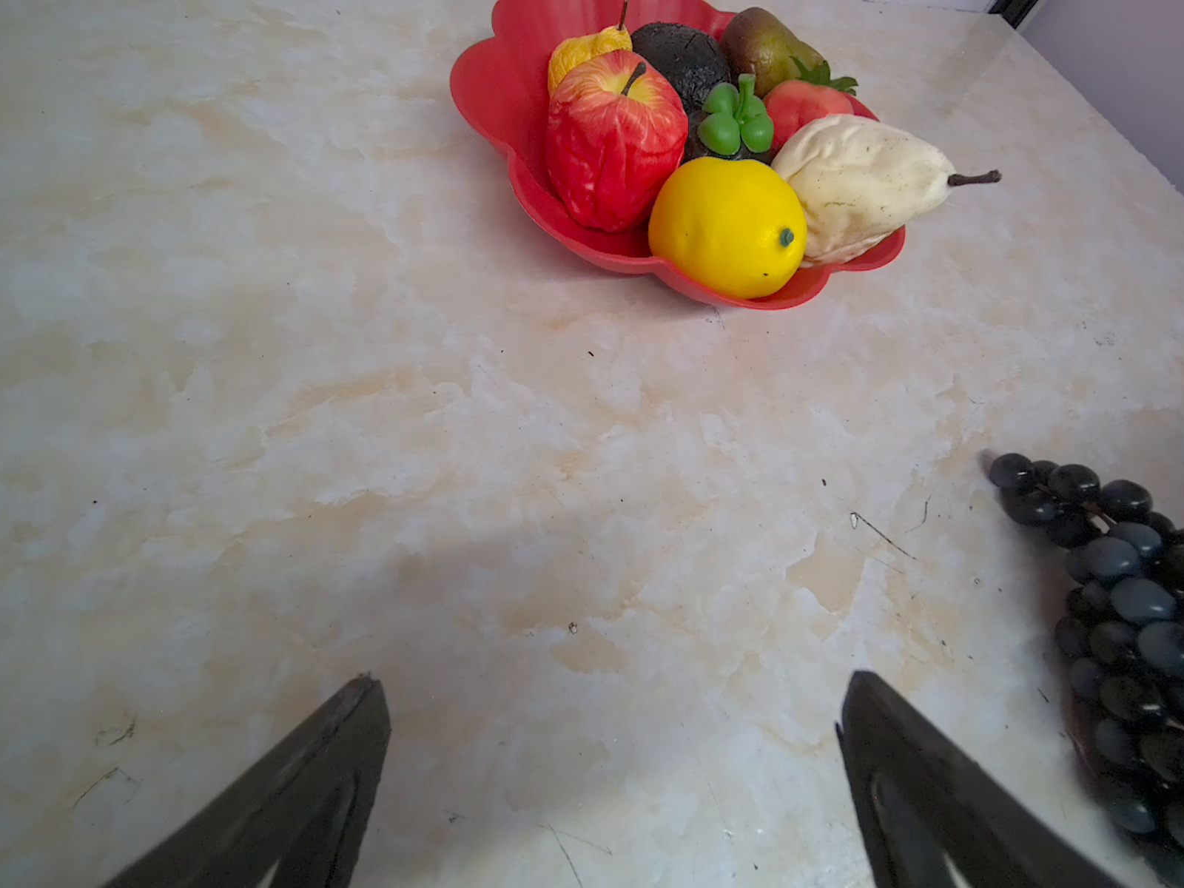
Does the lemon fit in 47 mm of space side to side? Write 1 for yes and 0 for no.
0
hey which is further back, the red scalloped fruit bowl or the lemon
red scalloped fruit bowl
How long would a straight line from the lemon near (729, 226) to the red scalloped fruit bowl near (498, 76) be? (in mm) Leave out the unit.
151
